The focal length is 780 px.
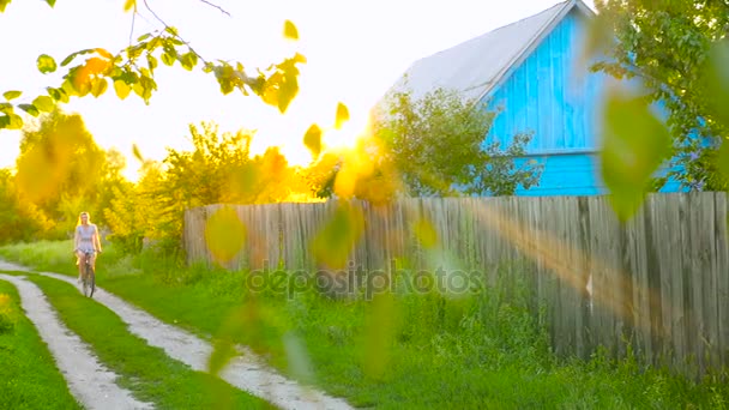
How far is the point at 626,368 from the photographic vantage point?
6.64 m

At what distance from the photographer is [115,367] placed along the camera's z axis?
332 inches

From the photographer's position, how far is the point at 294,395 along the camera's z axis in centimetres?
691

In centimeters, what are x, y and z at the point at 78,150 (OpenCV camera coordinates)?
(-42, -8, 115)

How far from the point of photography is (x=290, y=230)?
13172 mm

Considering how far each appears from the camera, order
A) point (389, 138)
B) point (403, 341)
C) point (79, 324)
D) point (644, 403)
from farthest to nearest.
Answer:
point (79, 324), point (403, 341), point (644, 403), point (389, 138)

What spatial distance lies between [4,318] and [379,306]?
34.2 ft

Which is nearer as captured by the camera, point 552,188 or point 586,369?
point 586,369

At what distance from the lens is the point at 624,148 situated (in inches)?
23.8

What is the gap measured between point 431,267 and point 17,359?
4.52 meters

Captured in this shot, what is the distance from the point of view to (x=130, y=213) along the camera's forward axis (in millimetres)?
23672

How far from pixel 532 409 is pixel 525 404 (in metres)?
0.12

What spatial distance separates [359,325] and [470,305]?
172 cm

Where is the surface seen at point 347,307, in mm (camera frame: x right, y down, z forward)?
(-249, 1470, 11156)

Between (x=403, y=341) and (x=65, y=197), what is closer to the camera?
(x=65, y=197)

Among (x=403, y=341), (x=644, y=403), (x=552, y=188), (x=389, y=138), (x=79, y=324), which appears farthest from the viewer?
(x=552, y=188)

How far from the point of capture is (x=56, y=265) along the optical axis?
27.8m

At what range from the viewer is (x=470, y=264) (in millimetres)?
8805

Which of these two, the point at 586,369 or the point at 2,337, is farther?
the point at 2,337

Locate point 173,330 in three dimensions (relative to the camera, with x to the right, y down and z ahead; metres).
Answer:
(-2.71, 1.78, 11.02)

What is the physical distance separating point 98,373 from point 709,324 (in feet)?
19.3

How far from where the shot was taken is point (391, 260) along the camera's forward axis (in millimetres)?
10633

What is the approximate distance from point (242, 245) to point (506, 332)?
690 cm
